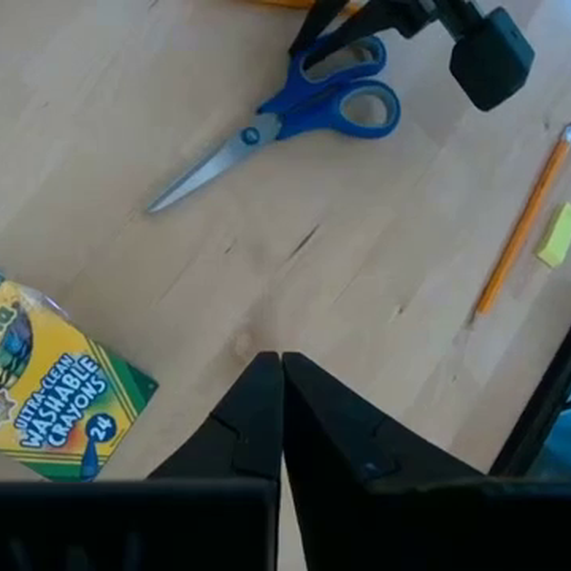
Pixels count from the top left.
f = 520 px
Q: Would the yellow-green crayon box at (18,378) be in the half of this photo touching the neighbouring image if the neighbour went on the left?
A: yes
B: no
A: A
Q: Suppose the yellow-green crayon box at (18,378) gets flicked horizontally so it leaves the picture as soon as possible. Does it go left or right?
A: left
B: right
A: A
